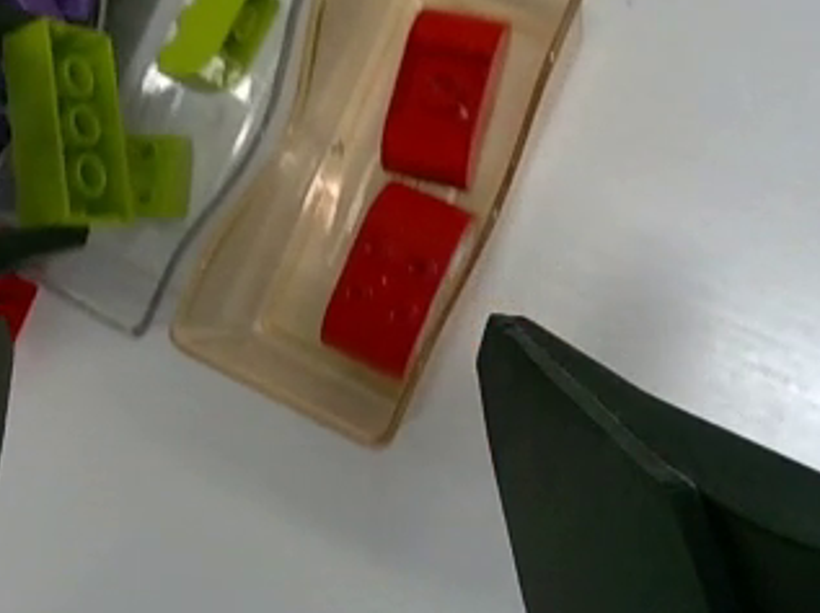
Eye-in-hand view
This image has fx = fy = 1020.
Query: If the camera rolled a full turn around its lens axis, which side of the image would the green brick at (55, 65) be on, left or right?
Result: left
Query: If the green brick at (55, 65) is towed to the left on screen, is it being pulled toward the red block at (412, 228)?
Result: no
